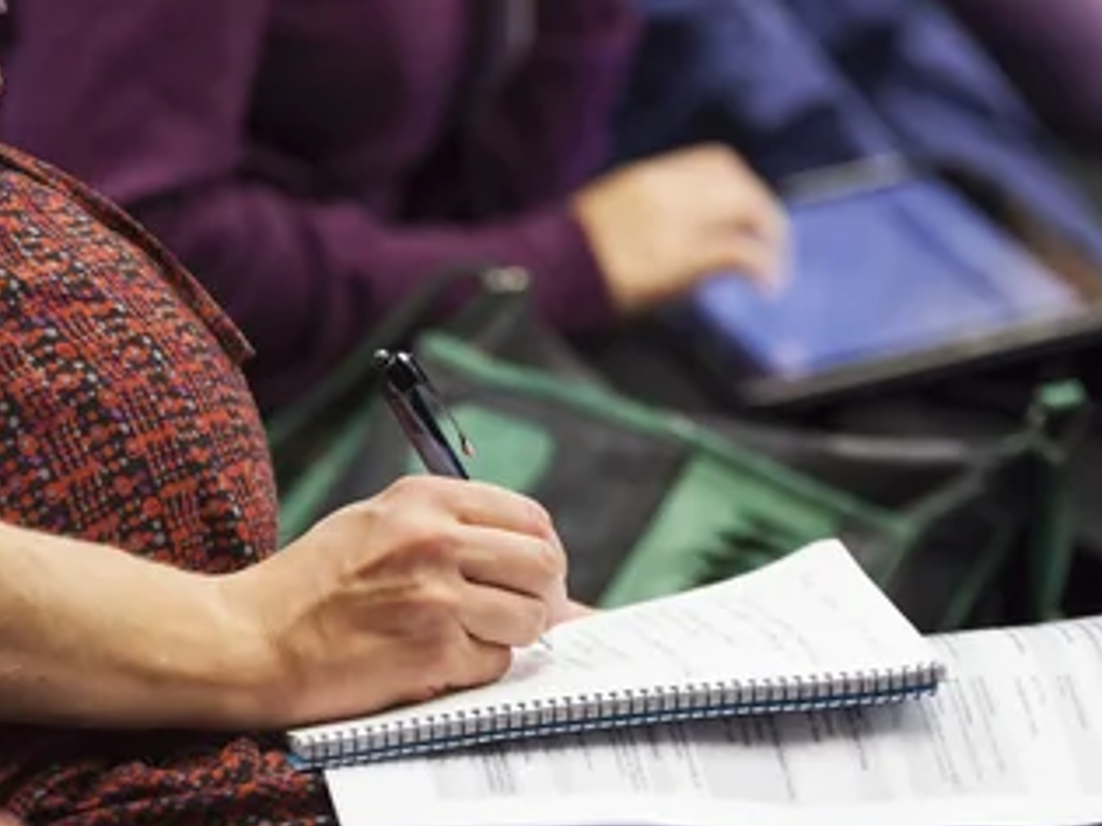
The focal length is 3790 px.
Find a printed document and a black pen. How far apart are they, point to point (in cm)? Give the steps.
Printed document: pixel (872, 761), depth: about 111.6 cm
Black pen: pixel (425, 421), depth: about 119.6 cm
Gap across the image: about 16.7 cm
Depth gap = 119.6 - 111.6 = 8.0 cm
Distance = sqrt(gap across the image^2 + depth gap^2) = sqrt(16.7^2 + 8.0^2) = 18.5 cm
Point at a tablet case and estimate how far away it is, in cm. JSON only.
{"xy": [970, 362], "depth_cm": 157.8}
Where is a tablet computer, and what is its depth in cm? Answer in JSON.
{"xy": [900, 295], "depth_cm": 163.7}
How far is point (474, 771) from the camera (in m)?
1.11
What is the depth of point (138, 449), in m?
1.17
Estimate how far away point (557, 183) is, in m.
1.65
